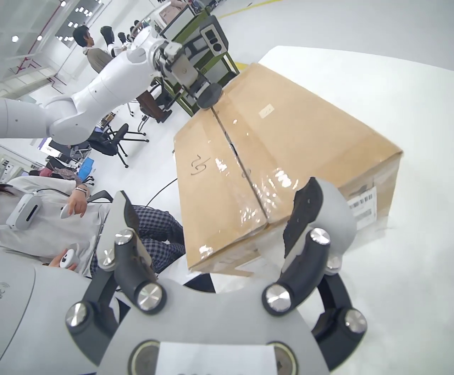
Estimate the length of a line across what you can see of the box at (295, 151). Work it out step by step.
Physical size ≈ 25.2 cm
Endpoints: (180, 197), (364, 124)
Size in pixels = √((364 − 180)² + (197 − 124)²) = 198 px
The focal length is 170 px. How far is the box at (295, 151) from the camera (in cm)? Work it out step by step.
Depth = focal length × physical size ÷ size in pixels = 170 × 25.2 ÷ 198 = 21.6 cm
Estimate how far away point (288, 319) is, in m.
0.052
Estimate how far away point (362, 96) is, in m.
0.318
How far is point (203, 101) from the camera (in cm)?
35.7
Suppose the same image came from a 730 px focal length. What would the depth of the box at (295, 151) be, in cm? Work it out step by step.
Depth = focal length × physical size ÷ size in pixels = 730 × 25.2 ÷ 198 = 92.9 cm
